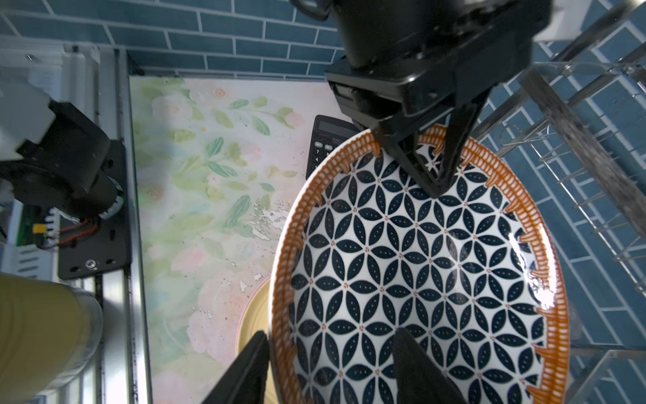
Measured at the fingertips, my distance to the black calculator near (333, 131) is 45 centimeters.
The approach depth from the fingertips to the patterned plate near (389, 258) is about 6 centimeters.
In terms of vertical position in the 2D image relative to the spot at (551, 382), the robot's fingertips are further up.
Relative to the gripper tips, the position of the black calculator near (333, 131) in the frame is higher.
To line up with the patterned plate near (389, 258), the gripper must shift right.
